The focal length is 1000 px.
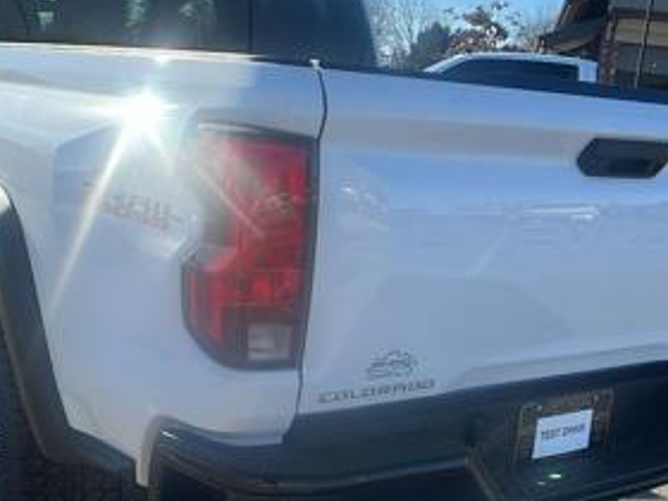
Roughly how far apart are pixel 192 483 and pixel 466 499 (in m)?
0.60

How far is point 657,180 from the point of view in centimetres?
257

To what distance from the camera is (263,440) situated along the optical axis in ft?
6.54

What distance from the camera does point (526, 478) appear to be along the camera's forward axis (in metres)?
2.35

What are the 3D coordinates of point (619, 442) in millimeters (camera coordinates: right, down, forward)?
(755, 510, 2652)

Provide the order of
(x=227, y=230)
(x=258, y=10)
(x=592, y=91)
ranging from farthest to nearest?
(x=258, y=10) > (x=592, y=91) > (x=227, y=230)

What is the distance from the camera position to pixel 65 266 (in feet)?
7.46

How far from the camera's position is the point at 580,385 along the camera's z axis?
8.15 feet

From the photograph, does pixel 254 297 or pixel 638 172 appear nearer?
pixel 254 297

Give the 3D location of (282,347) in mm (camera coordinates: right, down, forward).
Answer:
(-103, 193, 1982)

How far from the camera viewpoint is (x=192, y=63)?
204cm

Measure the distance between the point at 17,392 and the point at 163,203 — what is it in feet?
2.58

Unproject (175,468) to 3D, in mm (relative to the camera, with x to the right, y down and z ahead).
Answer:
(-316, 434, 1967)

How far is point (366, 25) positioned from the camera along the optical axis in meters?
4.52

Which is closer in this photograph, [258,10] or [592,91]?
[592,91]

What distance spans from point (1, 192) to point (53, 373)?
21.2 inches

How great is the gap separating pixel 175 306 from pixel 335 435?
0.42 meters

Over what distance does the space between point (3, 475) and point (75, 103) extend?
95 centimetres

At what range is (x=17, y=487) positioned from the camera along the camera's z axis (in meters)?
2.48

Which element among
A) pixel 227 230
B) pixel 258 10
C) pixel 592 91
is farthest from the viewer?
pixel 258 10

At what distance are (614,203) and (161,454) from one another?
1.26 meters

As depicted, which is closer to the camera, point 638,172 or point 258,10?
point 638,172

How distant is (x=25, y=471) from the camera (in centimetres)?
247
